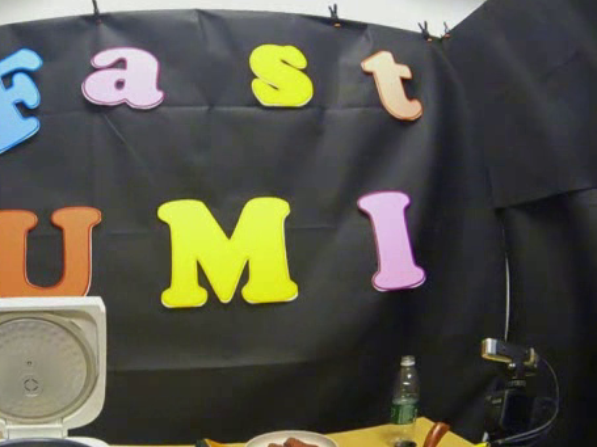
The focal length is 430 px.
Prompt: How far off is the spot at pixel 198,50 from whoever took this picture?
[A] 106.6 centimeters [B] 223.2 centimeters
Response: [A]

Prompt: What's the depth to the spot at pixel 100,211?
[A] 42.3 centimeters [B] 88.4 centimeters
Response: [B]

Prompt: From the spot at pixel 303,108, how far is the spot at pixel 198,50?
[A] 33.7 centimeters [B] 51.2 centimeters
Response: [A]

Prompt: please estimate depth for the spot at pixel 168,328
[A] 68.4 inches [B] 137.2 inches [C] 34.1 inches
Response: [C]

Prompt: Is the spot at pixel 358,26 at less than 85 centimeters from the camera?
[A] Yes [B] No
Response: [B]

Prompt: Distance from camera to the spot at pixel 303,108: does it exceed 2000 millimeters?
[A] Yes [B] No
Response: [B]

